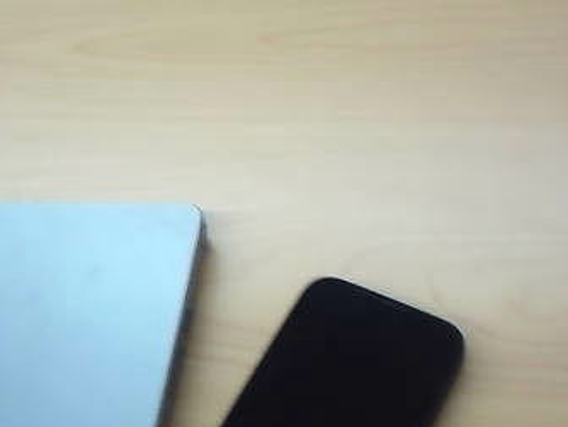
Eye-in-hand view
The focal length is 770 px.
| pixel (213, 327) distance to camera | 386mm |
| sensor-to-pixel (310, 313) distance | 371mm |
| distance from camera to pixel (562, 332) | 362mm |
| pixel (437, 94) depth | 462mm |
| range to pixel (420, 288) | 385mm |
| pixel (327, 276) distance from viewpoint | 383mm |
